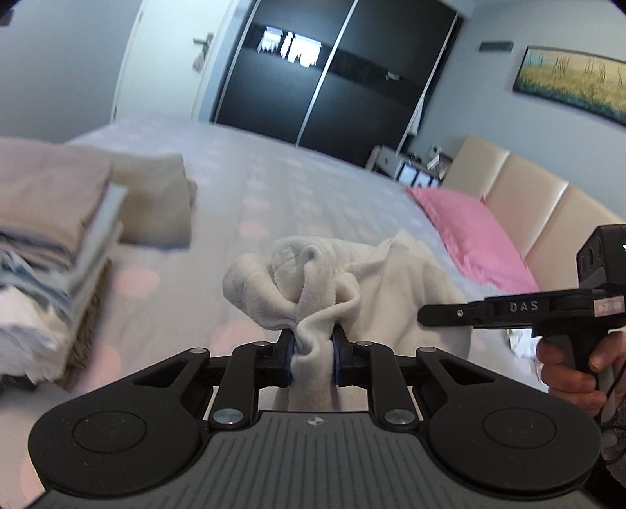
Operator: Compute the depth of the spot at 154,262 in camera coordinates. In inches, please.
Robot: Approximately 15.9 in
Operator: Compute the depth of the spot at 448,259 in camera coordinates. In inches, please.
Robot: Approximately 38.1 in
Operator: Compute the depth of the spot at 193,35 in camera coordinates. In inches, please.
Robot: Approximately 66.3 in
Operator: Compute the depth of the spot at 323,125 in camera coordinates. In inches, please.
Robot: Approximately 93.5 in
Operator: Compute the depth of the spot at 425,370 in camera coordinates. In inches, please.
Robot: Approximately 3.3 in
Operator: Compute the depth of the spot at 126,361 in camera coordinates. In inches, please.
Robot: Approximately 10.3 in
